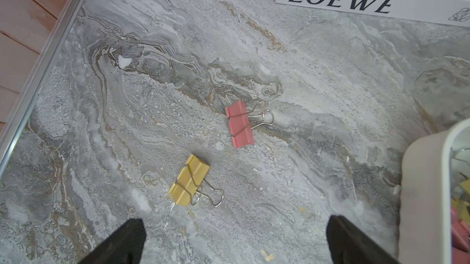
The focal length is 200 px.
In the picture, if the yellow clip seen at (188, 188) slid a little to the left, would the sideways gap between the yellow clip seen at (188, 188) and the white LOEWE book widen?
Yes.
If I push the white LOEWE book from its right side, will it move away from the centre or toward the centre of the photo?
Toward the centre.
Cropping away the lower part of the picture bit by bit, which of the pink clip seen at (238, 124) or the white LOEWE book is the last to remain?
The white LOEWE book.
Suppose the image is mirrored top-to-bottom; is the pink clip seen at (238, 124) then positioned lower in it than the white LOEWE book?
No.
